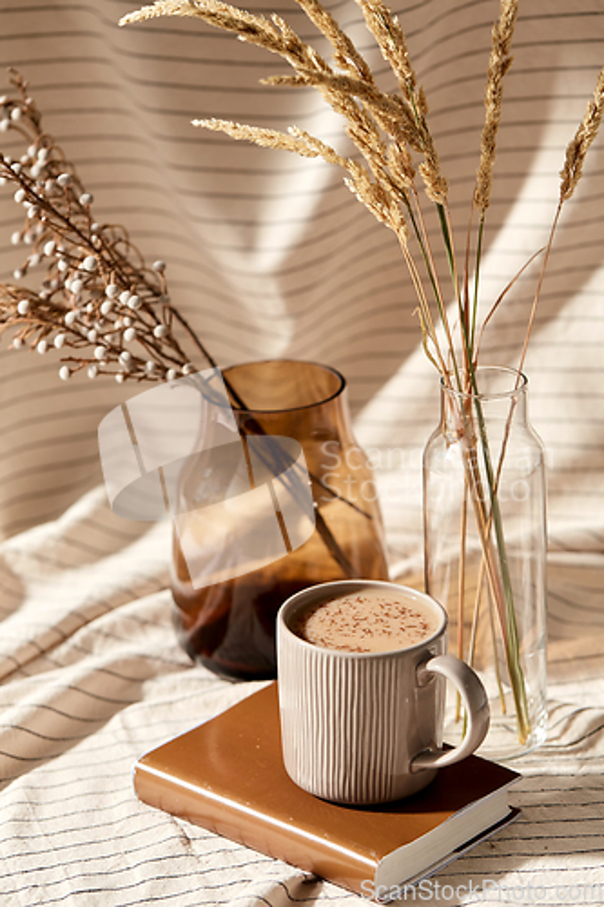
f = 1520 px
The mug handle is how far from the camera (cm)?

74

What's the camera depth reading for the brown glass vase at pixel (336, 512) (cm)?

94

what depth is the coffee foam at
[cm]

78

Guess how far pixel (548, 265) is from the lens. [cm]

115

